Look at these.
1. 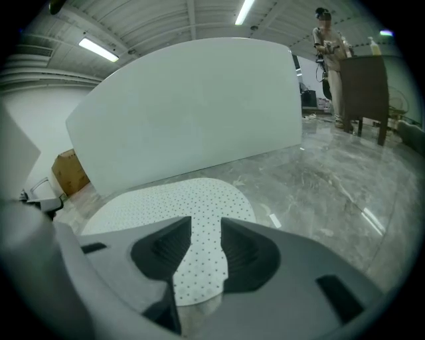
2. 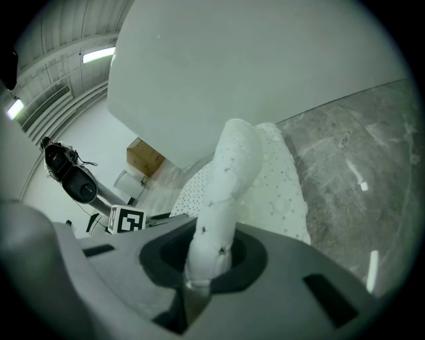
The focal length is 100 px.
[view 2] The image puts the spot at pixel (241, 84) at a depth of 19.1 centimeters.
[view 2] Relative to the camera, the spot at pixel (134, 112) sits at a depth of 33.5 centimeters.
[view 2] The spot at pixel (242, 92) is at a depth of 20.7 centimeters.
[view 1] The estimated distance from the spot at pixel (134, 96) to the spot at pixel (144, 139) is 18.1 centimeters.
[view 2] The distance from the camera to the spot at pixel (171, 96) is 25.7 centimeters.
